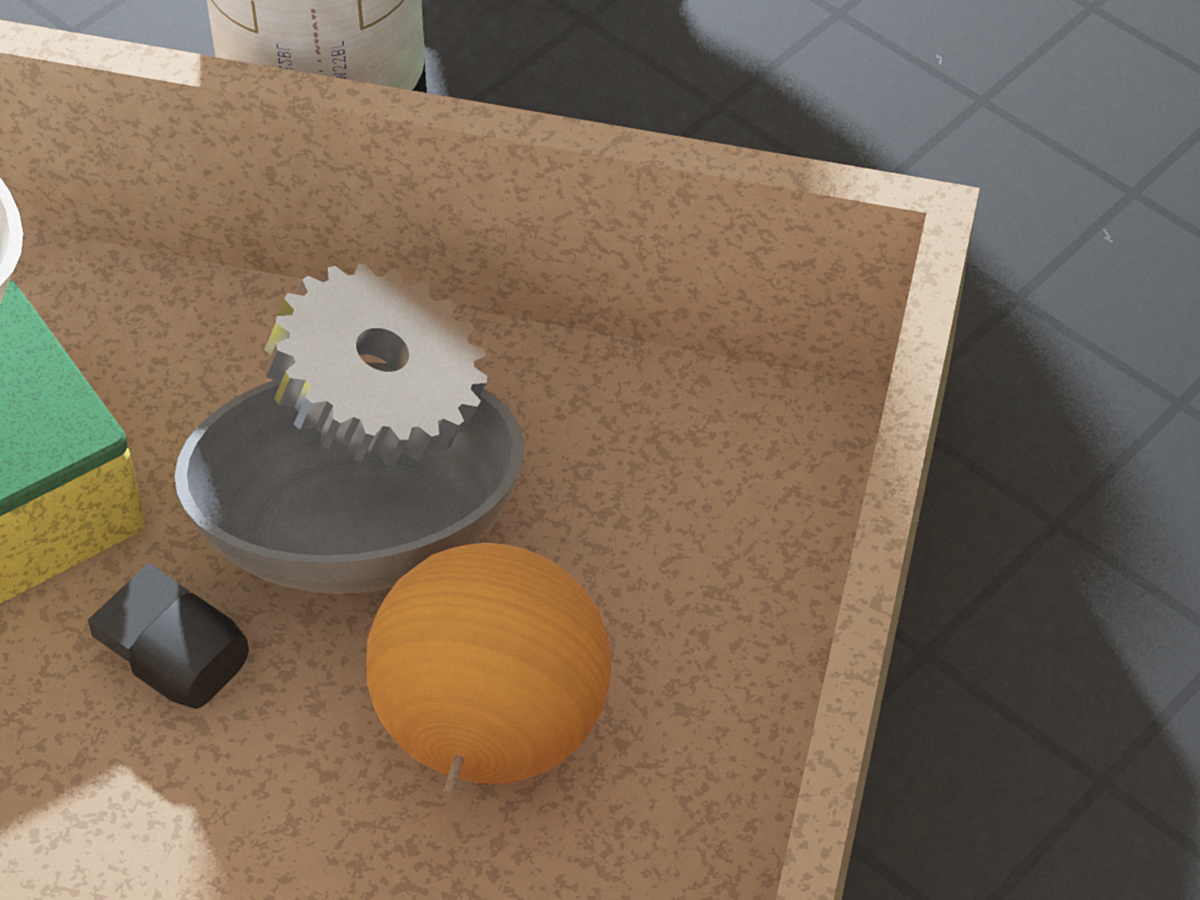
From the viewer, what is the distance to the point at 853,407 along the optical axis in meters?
0.735

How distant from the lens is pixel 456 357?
2.292ft

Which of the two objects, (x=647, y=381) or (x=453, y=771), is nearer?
(x=453, y=771)

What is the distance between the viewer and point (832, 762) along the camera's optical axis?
0.581 meters

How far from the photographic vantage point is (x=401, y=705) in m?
0.627

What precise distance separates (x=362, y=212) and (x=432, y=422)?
0.268 ft

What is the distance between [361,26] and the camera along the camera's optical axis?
722 mm

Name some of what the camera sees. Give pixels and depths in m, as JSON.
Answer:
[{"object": "bowl", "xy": [340, 496], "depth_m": 0.709}, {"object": "gear", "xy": [362, 393], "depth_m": 0.680}]

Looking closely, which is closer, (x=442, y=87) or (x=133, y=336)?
(x=133, y=336)

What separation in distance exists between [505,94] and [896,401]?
8.71 inches

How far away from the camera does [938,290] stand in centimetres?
66.6

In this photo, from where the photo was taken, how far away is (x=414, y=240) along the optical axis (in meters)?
0.739

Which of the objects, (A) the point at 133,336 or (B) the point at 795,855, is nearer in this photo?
(B) the point at 795,855

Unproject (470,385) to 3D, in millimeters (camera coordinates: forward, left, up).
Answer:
(695, 34, 17)

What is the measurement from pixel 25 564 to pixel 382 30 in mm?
176

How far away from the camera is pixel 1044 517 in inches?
28.17

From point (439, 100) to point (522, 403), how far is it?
88 millimetres

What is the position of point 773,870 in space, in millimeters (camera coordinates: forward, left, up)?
(646, -42, -103)
